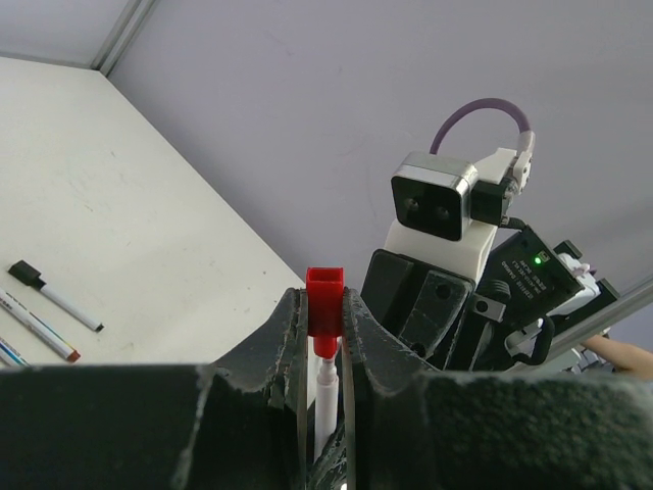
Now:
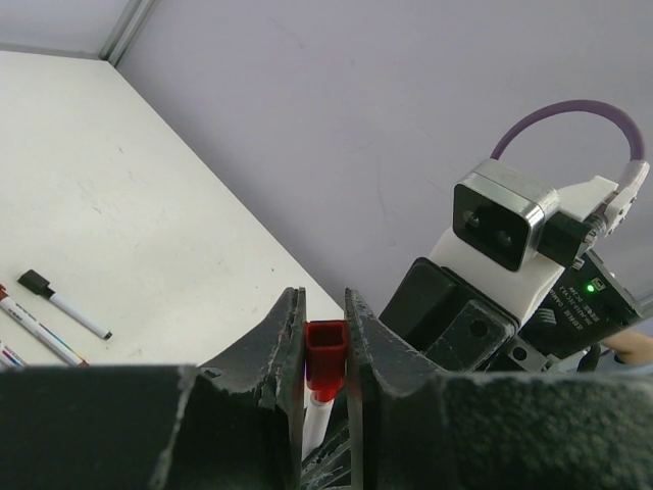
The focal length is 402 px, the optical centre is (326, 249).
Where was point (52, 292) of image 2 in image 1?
[43, 283]
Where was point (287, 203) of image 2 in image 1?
[277, 208]
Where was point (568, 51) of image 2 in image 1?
[544, 55]
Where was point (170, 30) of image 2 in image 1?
[162, 41]
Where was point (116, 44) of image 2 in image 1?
[108, 55]
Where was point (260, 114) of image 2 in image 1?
[250, 121]
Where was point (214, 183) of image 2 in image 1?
[205, 188]
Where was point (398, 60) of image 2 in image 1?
[384, 66]
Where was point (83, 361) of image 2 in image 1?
[74, 352]
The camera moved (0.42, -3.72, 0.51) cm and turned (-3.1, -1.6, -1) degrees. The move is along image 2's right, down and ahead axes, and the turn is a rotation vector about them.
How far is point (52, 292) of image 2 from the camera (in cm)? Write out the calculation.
In image 1: (43, 283)
Lens distortion: small
Without the rotation = (43, 283) rotated by (3.1, 1.6, 1) degrees = (60, 256)
Disparity in y = 256 - 292 = -36 px
Pixels from centre = 256 - 249 = 7 px
Depth = (focal length * move down - pixels from centre * move ahead) / disparity = (402 * (-3.72) - 7 * 0.51) / (-36) = (-1495.44 - 3.57) / (-36) = -1499.01 / (-36) = 41.6 cm
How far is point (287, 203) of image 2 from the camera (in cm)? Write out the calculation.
In image 1: (277, 208)
Lens distortion: small
Without the rotation = (277, 208) rotated by (3.1, 1.6, 1) degrees = (289, 185)
Disparity in y = 185 - 203 = -18 px
Pixels from centre = 185 - 249 = -64 px
Depth = (focal length * move down - pixels from centre * move ahead) / disparity = (402 * (-3.72) - (-64) * 0.51) / (-18) = (-1495.44 - (-32.64)) / (-18) = -1462.8 / (-18) = 81.3 cm
